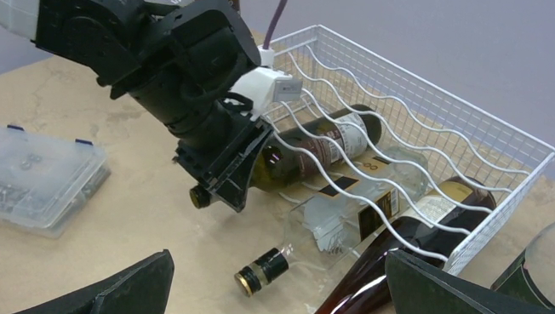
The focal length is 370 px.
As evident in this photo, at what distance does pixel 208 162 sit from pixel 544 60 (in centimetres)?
47.5

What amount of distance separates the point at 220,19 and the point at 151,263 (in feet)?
0.729

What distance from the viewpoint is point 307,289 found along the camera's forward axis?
42.7 cm

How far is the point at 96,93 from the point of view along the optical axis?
70.1 cm

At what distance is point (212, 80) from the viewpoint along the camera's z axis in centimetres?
31.8

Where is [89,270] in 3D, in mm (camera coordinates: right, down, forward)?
(-225, 136, 441)

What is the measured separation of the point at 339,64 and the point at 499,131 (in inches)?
9.75

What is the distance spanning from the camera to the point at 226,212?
505 mm

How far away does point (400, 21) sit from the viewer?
2.060ft

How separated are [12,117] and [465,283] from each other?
2.474 ft

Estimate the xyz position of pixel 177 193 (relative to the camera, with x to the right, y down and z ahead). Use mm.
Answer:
(-142, 52, 527)

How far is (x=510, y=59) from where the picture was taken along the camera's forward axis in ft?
1.744

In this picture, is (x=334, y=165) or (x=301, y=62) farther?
(x=301, y=62)

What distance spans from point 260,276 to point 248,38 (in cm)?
23.3

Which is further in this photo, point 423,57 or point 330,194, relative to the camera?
point 423,57

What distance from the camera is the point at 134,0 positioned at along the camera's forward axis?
291mm

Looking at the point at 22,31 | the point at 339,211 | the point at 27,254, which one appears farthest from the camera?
the point at 27,254

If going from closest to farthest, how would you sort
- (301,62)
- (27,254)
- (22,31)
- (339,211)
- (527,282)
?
(22,31) < (527,282) < (339,211) < (27,254) < (301,62)

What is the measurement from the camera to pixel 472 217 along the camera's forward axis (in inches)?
15.87

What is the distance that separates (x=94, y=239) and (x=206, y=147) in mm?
212

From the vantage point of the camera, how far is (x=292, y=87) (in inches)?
16.46

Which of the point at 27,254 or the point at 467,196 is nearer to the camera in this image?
the point at 467,196

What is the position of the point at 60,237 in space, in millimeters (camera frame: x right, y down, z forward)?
(-278, 104, 473)
